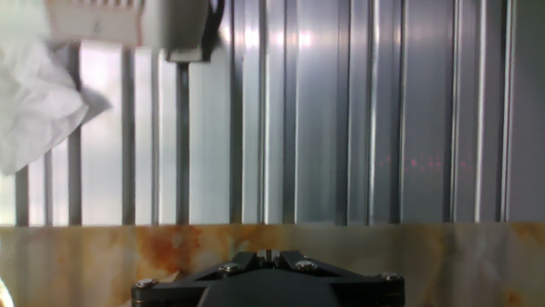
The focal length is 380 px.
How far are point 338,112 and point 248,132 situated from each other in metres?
0.069

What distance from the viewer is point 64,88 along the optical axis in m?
0.276

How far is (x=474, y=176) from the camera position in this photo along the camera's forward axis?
0.954 feet

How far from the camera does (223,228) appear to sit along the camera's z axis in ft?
0.949

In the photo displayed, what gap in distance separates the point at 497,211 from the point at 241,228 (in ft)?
0.635

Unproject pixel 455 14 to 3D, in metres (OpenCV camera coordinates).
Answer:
(0.133, -0.100, 0.286)

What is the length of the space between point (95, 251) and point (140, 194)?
5.3 cm

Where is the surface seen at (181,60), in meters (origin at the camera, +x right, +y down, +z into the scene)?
(-0.068, -0.065, 0.280)

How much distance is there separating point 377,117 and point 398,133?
2.0 cm

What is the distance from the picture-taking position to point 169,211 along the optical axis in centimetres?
29.1

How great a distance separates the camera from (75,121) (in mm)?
283

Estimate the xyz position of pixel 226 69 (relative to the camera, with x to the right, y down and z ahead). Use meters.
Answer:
(-0.036, -0.060, 0.287)

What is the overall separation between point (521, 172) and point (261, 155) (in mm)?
196

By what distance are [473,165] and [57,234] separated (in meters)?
0.316

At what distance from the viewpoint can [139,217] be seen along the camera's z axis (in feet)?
0.954

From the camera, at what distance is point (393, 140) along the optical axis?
29.0cm

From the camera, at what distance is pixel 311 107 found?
0.946 ft

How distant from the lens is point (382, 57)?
0.287m
